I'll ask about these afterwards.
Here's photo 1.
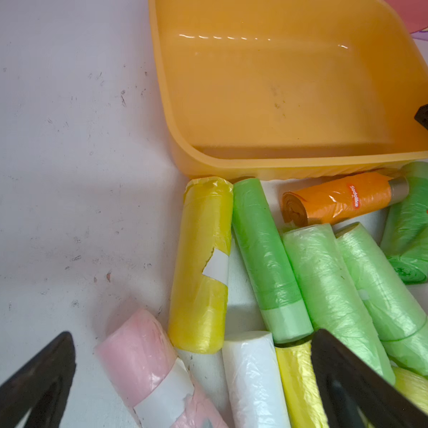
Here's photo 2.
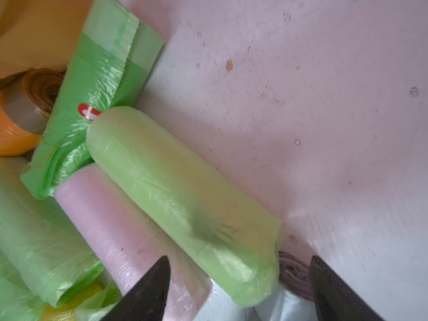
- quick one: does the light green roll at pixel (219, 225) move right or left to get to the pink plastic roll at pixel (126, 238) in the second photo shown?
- left
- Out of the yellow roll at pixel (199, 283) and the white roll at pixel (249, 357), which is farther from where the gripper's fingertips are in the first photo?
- the white roll
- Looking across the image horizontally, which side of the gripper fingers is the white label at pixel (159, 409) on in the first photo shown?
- left
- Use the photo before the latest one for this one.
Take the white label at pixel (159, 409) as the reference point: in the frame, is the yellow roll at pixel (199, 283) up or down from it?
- up
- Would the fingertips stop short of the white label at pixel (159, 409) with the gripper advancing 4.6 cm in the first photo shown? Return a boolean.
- false
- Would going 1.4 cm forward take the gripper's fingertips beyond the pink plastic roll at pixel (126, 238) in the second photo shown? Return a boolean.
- false
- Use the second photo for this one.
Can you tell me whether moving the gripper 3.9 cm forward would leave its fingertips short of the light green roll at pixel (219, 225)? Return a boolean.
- false
